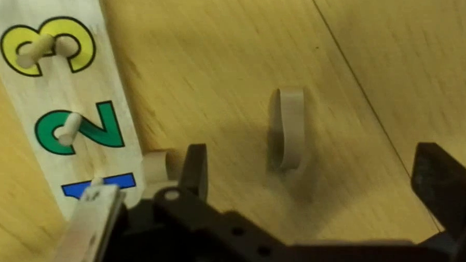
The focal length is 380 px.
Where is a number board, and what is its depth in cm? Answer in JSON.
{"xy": [92, 71], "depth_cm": 18.4}
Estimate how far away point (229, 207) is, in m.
0.248
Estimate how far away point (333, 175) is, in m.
0.248
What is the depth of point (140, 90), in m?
0.203
